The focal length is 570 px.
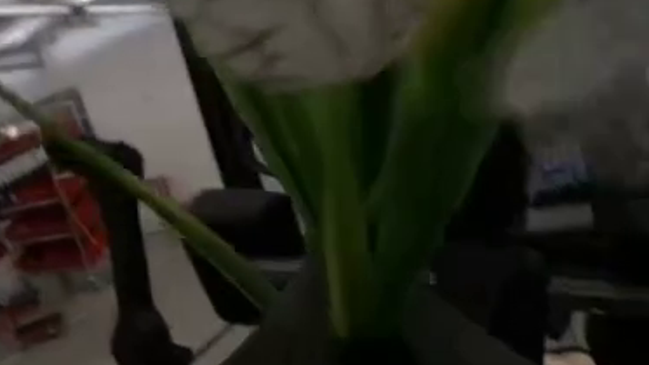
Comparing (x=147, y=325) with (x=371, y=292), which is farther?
(x=147, y=325)

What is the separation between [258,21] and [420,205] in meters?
0.038

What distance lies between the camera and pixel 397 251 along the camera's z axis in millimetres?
88

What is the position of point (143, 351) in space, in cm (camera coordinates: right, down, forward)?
(-24.8, 23.2, 76.1)

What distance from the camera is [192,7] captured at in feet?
0.207

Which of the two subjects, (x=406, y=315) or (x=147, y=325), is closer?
(x=406, y=315)

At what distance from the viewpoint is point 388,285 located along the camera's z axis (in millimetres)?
84

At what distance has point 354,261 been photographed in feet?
0.288

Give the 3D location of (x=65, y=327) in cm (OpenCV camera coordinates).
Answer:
(-190.8, 106.8, 404.7)

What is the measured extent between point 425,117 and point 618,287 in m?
0.143

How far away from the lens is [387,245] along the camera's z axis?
88 millimetres

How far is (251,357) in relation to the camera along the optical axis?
64 millimetres

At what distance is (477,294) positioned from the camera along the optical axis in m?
0.181

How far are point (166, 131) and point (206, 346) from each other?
2742mm

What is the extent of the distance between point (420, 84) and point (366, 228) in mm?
24

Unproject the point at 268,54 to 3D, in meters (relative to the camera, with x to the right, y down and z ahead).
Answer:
(-0.007, -0.015, 0.068)

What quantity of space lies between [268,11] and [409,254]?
0.142 ft

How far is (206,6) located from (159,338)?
2.555 ft

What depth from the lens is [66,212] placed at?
470.3 centimetres

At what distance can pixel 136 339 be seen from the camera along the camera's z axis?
76.0cm
